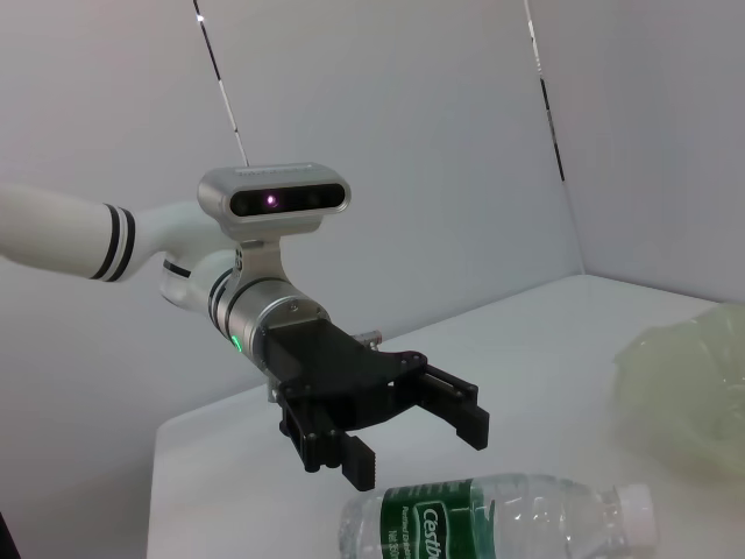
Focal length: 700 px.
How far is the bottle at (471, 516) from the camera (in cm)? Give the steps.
Actual size: about 17.5 cm
Edge pixels: (342, 516), (653, 516)
Size in the image = 653 - 342 = 311 px
Distance = focal length * actual size / size in the image = 700 * 17.5 / 311 = 39.4 cm
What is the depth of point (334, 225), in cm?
88.4
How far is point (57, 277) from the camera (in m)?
0.797
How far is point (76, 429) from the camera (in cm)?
83.3
